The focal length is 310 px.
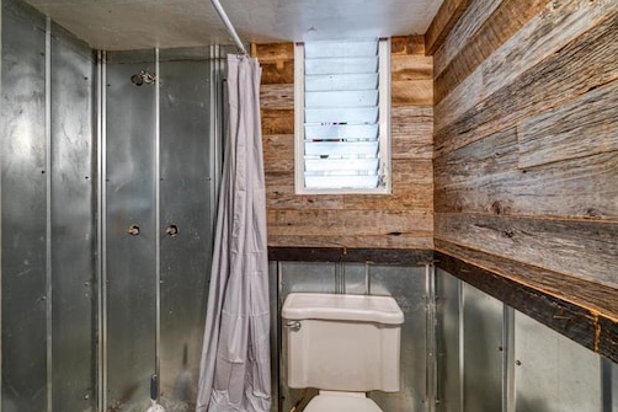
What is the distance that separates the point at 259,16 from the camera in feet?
4.55

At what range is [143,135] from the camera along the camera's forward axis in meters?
1.65

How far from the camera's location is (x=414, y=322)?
5.04 ft

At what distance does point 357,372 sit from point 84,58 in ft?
6.72

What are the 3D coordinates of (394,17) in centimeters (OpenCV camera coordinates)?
(38, -85, 140)

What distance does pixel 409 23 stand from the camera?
1.45 meters

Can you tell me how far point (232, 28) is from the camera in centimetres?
131

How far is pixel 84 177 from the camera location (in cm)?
160

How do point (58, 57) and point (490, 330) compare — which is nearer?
point (490, 330)

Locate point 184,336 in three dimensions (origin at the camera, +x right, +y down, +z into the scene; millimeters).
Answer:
(-665, 695, 1635)

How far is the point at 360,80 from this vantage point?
1621mm

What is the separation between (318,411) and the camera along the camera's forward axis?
121 cm

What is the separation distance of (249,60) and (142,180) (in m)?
0.84

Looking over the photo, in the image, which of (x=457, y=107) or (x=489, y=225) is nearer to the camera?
(x=489, y=225)

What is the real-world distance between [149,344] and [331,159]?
1.39 m

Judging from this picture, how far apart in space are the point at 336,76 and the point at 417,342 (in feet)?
4.66

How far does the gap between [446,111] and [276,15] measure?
34.2 inches

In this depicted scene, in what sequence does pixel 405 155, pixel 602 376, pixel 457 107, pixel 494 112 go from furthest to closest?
pixel 405 155
pixel 457 107
pixel 494 112
pixel 602 376

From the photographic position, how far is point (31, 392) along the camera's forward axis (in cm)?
133

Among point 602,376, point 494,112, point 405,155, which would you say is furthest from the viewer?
point 405,155

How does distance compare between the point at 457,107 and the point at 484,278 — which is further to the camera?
the point at 457,107

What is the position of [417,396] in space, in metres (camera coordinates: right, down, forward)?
(0.54, 0.95, 1.53)

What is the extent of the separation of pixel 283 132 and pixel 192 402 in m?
1.51
